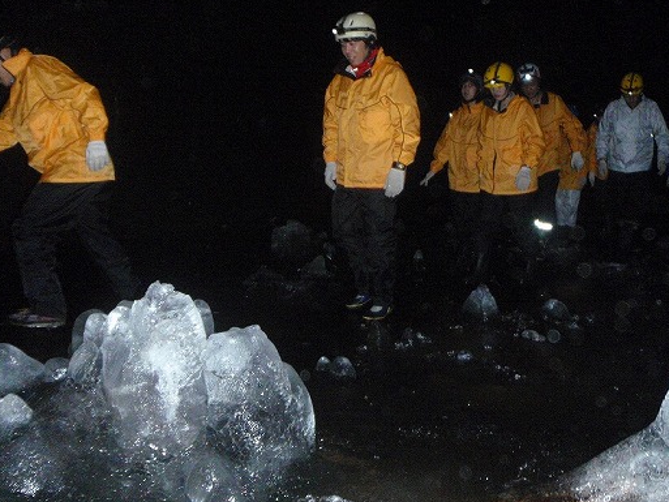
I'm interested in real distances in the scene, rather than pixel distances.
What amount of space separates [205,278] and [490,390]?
3250 mm

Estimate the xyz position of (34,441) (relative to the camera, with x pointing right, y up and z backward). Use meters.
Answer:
(-1.25, -0.80, -2.83)

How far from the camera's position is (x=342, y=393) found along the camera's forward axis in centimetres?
357

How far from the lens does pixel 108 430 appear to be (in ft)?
9.76

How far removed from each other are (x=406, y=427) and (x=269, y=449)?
2.29 ft

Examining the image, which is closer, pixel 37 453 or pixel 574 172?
pixel 37 453

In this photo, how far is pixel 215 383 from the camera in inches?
118

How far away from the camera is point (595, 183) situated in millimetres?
8655

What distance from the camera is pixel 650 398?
11.3ft

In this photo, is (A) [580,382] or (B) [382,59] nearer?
(A) [580,382]

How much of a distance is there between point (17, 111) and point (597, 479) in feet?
13.9

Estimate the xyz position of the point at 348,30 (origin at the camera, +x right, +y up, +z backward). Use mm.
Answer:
(103, 1564, -4647)

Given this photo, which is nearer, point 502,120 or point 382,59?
point 382,59

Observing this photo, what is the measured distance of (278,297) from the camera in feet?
18.0

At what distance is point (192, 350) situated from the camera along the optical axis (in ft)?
10.00

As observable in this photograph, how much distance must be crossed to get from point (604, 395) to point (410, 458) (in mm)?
1288

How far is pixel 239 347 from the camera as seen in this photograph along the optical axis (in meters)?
3.01

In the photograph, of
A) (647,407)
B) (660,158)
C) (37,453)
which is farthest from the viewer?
(660,158)

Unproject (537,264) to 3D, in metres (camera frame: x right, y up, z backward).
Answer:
(2.11, -0.14, -6.76)

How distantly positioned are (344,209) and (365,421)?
87.6 inches

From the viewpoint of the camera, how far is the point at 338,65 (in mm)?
4841

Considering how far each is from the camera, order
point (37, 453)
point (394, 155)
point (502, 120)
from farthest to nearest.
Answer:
point (502, 120) → point (394, 155) → point (37, 453)

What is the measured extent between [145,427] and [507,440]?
1.62 metres
